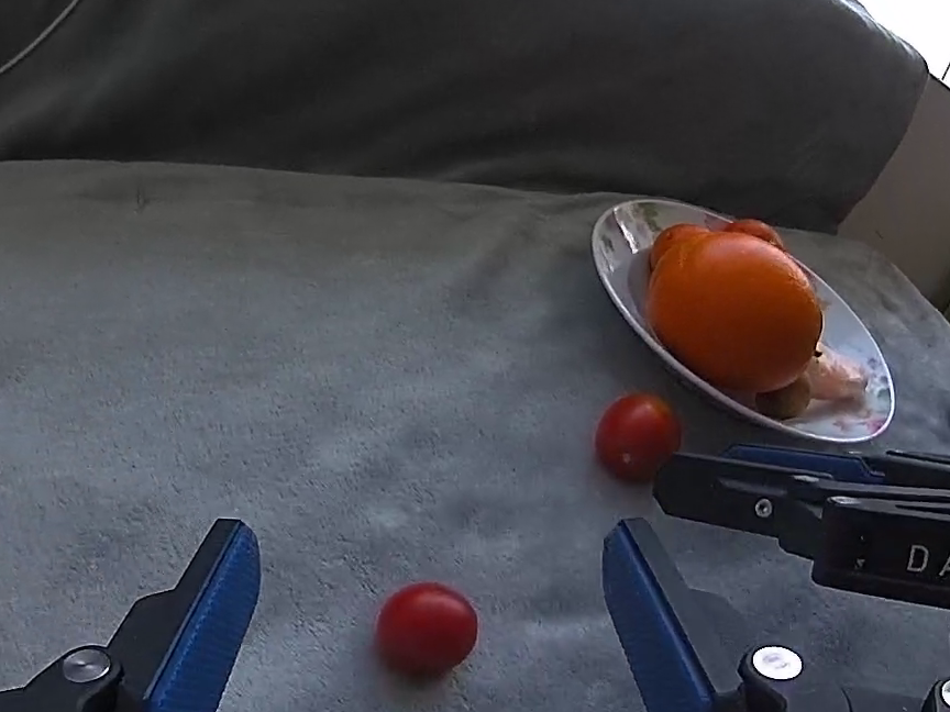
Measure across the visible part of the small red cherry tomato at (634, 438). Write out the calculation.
True span ~ 3.2 cm
Edges: (607, 469), (666, 402)
Span in the image = sqrt((666 - 607)**2 + (469 - 402)**2) = 89 px
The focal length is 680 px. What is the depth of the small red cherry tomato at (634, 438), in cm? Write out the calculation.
Depth = focal length * true span / span in the image = 680 * 3.2 / 89 = 24.4 cm
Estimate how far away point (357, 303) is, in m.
0.268
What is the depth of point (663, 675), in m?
0.083
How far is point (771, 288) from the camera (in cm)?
23.3
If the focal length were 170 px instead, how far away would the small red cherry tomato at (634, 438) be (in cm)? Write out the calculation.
Depth = focal length * true span / span in the image = 170 * 3.2 / 89 = 6.1 cm
